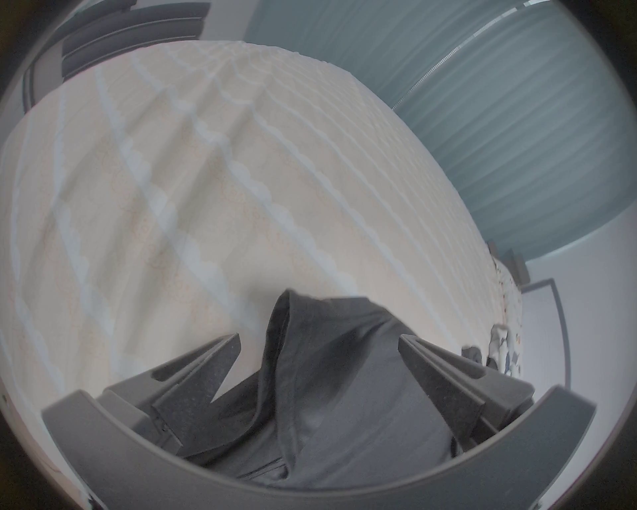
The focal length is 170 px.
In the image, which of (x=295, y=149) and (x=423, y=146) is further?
(x=423, y=146)

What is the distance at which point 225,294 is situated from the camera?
10.1 centimetres

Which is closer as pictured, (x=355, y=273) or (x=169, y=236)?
(x=169, y=236)

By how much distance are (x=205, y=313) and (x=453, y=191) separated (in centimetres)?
104.1

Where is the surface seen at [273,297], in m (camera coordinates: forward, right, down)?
(0.117, -0.031, 0.030)

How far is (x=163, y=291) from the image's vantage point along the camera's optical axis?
81mm

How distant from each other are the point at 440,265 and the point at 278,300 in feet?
1.028

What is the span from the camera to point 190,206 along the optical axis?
104mm

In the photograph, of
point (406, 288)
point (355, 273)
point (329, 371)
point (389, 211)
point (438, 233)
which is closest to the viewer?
point (329, 371)

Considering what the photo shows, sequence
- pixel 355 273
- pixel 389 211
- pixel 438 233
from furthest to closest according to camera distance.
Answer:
pixel 438 233
pixel 389 211
pixel 355 273

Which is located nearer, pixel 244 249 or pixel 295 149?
pixel 244 249

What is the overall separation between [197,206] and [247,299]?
3.04 inches

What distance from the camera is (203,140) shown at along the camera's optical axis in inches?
4.85

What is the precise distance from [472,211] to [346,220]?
1519 mm

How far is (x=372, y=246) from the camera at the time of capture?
19.3 centimetres

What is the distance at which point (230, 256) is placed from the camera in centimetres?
11.0

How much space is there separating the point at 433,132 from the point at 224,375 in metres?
1.499

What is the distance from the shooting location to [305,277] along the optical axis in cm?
13.6

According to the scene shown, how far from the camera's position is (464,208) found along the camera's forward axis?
740 mm

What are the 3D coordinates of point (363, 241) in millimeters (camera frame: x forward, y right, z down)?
(187, 50, -14)

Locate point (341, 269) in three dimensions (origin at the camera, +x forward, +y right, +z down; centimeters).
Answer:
(15.7, 2.2, 1.4)

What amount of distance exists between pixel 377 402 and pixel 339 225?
0.596ft

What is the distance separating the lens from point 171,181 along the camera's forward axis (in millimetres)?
100
